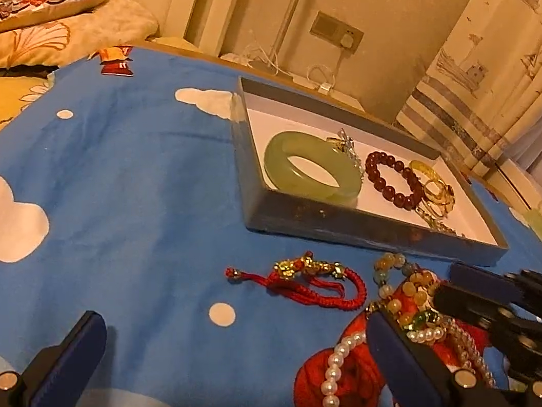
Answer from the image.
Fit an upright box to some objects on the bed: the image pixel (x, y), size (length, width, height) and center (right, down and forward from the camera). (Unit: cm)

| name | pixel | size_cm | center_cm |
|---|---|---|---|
| red braided bracelet | [292, 279] | [8.7, 1.9, 2.1] | [2.1, 3.9, 16.3] |

